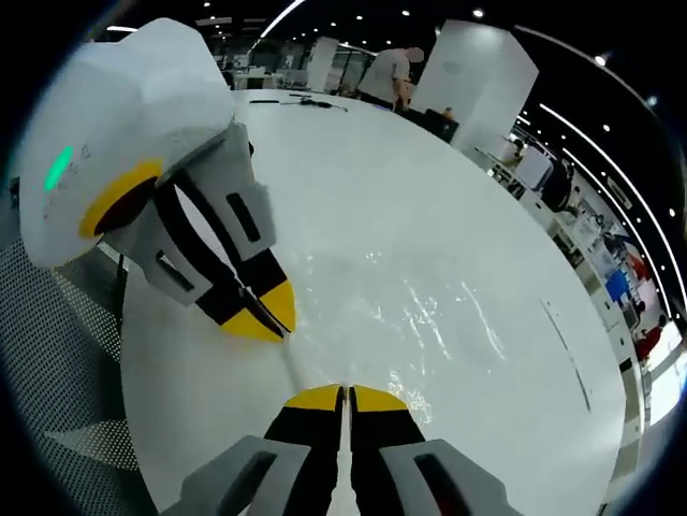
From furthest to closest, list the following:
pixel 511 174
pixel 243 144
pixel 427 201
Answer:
pixel 511 174
pixel 427 201
pixel 243 144

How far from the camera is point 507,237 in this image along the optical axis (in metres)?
0.43

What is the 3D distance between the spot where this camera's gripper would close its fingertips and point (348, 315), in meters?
0.07

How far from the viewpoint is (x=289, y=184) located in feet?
0.98

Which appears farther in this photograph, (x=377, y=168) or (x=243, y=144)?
(x=377, y=168)

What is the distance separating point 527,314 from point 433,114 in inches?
91.00

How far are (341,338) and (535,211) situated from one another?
2223 mm

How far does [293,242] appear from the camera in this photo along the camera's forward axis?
23.0 centimetres

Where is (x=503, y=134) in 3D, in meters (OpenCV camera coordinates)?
(1.866, -1.608, 1.788)

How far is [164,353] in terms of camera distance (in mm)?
123

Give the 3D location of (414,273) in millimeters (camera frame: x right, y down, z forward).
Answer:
(80, 2, 251)

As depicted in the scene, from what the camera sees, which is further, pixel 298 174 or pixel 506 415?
pixel 298 174

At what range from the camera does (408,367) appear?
175 mm

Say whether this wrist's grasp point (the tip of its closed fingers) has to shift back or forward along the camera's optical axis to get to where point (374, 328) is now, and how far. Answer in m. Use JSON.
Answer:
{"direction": "forward", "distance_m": 0.064}

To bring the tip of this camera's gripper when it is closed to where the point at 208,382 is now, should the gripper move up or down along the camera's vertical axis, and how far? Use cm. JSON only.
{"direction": "down", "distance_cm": 2.2}

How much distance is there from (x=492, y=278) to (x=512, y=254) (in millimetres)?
162

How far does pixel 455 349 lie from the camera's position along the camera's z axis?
19.8 cm

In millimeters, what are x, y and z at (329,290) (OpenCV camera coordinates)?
(-14, 17, 204)

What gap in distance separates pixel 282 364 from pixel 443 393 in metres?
0.14

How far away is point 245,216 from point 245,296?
2.13 inches

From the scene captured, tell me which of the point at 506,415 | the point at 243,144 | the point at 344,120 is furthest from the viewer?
the point at 344,120

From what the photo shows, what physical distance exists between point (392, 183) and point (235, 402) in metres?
0.41

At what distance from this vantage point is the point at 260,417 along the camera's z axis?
0.12 metres

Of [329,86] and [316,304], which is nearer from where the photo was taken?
[316,304]

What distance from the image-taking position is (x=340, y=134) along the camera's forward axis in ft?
1.72

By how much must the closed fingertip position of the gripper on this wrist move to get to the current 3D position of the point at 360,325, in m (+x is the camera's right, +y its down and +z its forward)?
(0.002, -0.010, 0.063)

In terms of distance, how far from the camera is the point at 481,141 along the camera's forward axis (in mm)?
1803
